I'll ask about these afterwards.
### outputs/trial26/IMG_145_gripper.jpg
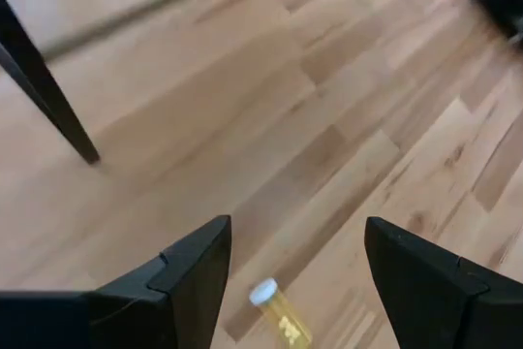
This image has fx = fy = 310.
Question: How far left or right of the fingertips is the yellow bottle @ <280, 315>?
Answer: Left: 0.7 centimetres

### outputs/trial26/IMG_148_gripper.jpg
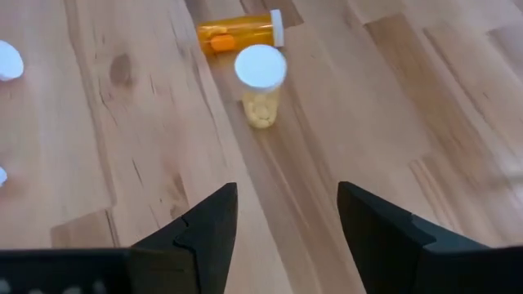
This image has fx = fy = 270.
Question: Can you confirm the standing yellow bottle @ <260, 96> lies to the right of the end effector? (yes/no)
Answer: No

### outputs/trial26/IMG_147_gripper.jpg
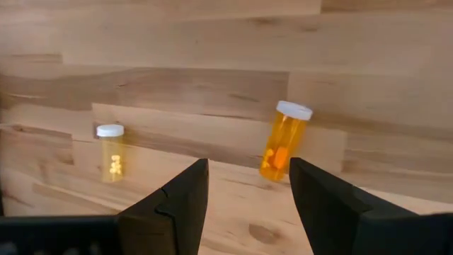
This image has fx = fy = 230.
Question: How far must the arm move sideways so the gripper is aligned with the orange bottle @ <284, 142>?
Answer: Right: 3.2 centimetres

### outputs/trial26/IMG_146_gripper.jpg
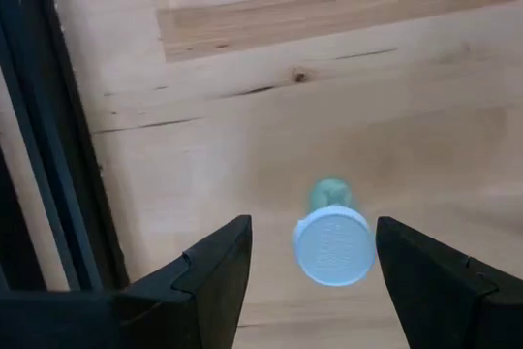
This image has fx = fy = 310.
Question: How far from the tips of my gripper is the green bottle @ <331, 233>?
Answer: 1.0 centimetres

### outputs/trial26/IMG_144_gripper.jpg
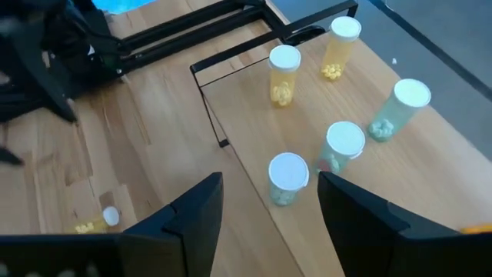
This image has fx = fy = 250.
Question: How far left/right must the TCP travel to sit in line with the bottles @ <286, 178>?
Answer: Right: 1.2 centimetres

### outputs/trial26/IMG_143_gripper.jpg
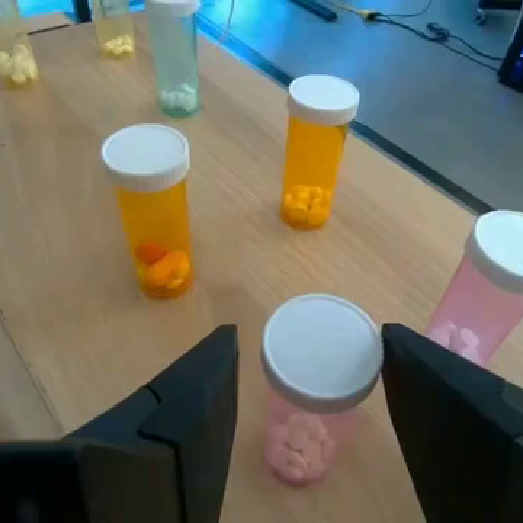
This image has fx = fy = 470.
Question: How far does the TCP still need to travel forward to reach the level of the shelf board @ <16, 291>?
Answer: 6.8 centimetres

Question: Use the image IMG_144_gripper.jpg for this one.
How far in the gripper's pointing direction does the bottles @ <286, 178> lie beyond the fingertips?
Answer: 4.6 centimetres

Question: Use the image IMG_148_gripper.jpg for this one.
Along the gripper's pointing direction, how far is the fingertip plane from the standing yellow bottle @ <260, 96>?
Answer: 5.1 centimetres

